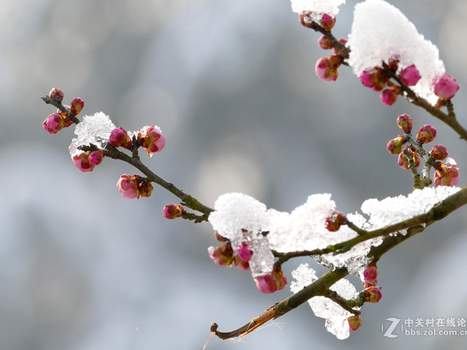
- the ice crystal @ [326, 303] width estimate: 1.7 cm.
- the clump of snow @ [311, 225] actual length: 6.3 cm.
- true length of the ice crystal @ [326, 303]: 3.0 cm.
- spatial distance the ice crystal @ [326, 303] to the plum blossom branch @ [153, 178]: 7.8 cm.
